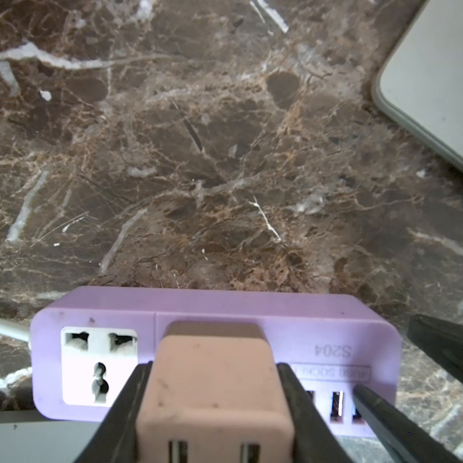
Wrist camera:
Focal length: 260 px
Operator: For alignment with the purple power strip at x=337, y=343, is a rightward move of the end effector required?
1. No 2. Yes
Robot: 2
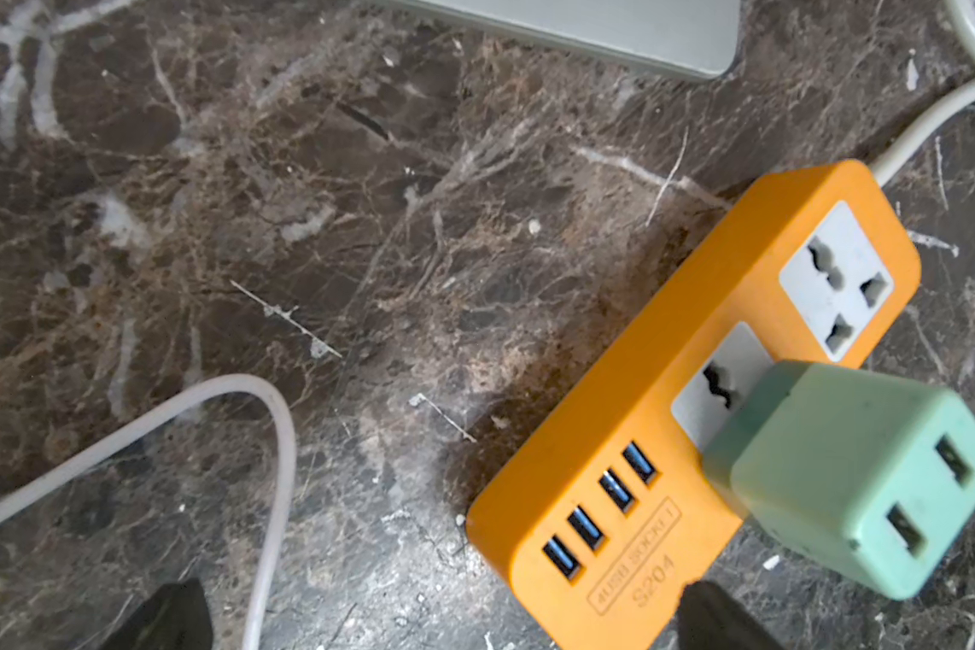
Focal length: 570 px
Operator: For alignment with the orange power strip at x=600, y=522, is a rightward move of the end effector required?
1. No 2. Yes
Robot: 2
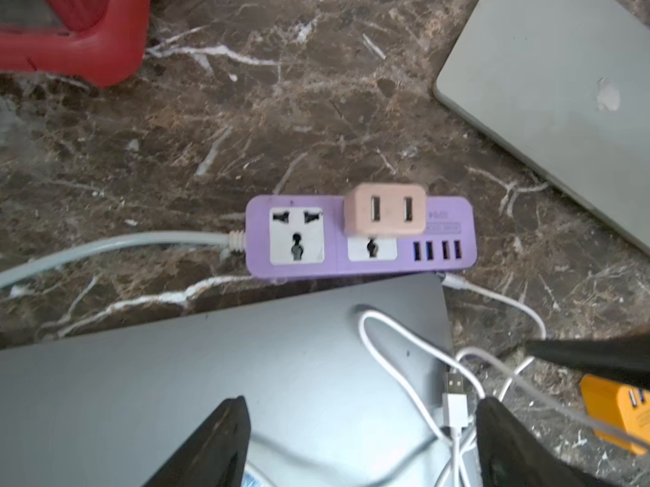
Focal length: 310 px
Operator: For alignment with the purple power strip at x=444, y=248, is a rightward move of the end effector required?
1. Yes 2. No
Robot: 1
